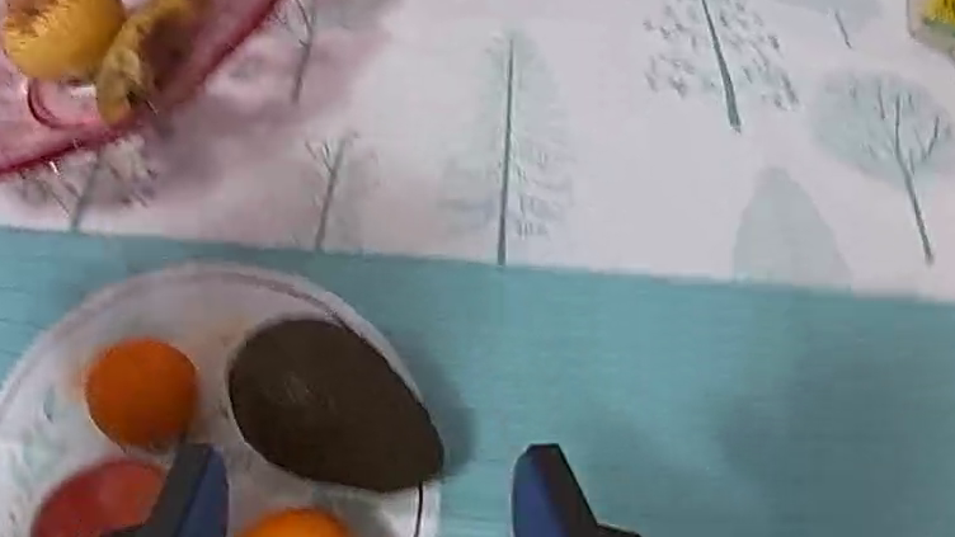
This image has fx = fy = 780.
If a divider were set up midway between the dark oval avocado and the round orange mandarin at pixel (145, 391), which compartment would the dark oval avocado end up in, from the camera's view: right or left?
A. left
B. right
B
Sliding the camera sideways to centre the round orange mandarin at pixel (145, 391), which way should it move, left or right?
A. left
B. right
A
